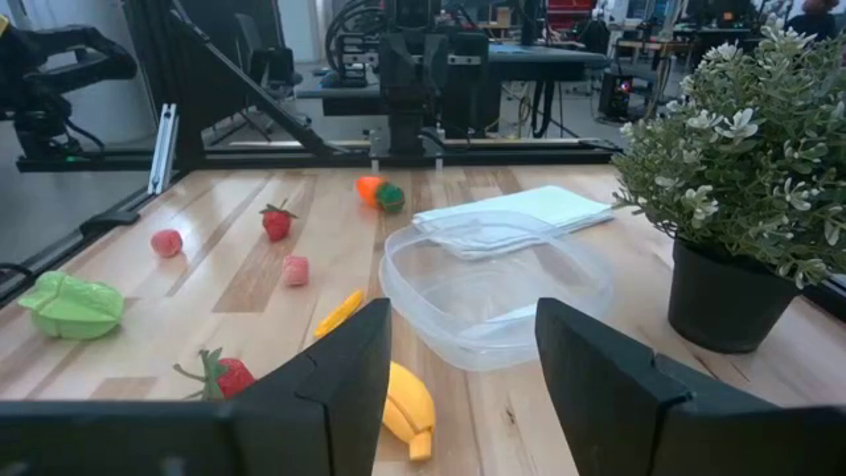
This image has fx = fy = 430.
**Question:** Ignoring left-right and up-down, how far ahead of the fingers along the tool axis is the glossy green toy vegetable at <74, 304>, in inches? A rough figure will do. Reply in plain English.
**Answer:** The approach-axis offset between the TCP and the glossy green toy vegetable at <74, 304> is 8 inches.

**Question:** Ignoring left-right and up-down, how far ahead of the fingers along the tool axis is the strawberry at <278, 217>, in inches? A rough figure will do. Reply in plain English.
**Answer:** The approach-axis offset between the TCP and the strawberry at <278, 217> is 14 inches.

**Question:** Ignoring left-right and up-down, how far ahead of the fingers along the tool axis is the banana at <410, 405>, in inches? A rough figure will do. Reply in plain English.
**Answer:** The approach-axis offset between the TCP and the banana at <410, 405> is 4 inches.

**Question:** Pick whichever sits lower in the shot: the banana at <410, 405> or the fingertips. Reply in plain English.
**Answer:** In the shot, the banana at <410, 405> appears lower than the fingertips.

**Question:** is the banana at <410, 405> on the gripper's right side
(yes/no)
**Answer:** no

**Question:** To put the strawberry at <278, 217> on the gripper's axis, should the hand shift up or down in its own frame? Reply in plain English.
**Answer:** In the gripper's own frame, the vertical direction toward the strawberry at <278, 217> is down.

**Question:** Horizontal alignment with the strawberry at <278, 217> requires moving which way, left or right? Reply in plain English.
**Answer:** The side of the gripper that the strawberry at <278, 217> is on is the left.

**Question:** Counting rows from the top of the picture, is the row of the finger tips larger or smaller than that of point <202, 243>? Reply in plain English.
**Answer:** The row number is larger for the finger tips.

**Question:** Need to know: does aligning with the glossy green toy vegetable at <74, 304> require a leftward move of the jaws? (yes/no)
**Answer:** yes

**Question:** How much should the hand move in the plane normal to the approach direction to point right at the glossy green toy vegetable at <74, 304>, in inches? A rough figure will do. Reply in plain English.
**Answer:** In the gripper's own frame, pointing the fingers straight at the glossy green toy vegetable at <74, 304> calls for a shift of 11 inches to the left and 4 inches down.

